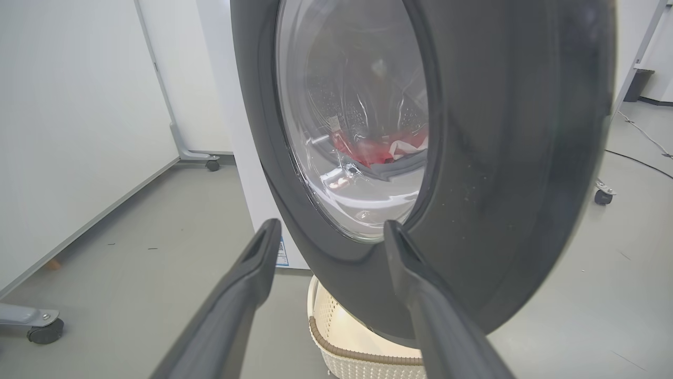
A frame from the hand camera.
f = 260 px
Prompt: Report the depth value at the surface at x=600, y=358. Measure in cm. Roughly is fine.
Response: Close to 47 cm.

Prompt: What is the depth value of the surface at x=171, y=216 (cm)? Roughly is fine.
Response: Depth: 92 cm.

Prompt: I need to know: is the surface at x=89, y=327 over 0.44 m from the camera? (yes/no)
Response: Yes.

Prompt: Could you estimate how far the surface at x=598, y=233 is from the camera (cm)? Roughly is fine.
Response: Depth: 78 cm.

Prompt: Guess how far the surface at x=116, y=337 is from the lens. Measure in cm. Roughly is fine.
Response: It's about 53 cm away.

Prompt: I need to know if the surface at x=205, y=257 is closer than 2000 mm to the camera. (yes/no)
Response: Yes.

